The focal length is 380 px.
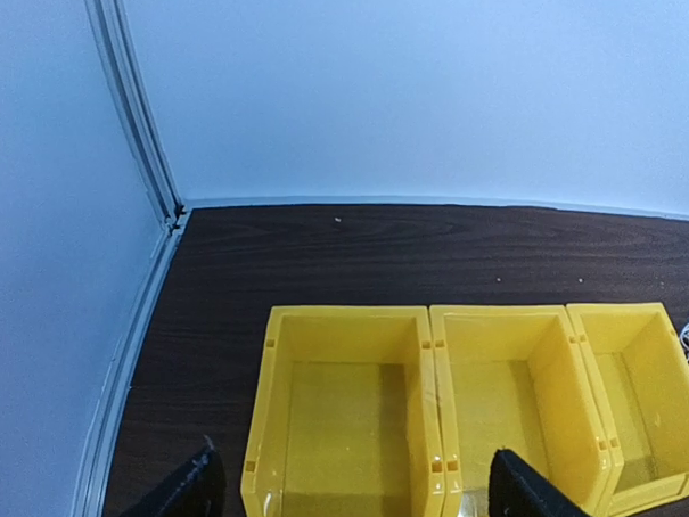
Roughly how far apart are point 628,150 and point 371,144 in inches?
15.29

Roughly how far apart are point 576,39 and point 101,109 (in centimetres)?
56.2

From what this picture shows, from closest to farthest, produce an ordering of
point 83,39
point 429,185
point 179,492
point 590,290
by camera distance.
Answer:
point 179,492, point 83,39, point 590,290, point 429,185

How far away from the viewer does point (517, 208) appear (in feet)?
1.621

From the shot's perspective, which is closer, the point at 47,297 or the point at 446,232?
the point at 47,297

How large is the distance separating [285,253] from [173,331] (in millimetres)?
154

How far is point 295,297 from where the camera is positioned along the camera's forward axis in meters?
0.394

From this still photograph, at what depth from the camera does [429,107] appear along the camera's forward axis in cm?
43.6

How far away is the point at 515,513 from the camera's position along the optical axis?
0.070 metres

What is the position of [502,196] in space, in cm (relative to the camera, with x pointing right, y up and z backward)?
(23.1, 9.2, -52.5)

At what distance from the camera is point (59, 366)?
0.281m

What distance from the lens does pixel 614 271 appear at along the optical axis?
412mm

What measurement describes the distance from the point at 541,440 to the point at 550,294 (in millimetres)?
175

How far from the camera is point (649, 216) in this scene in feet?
1.614

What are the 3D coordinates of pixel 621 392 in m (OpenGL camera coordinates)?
(0.276, -0.131, -0.297)

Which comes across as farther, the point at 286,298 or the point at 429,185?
the point at 429,185

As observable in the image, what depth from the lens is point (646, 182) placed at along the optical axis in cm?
48.5

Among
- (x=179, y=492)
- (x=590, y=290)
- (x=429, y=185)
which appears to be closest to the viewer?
(x=179, y=492)

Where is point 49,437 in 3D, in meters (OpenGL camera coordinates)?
(-0.263, -0.155, -0.244)

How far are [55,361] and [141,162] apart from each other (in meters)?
0.287

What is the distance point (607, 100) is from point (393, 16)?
30.5cm

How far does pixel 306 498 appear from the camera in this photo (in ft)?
0.833
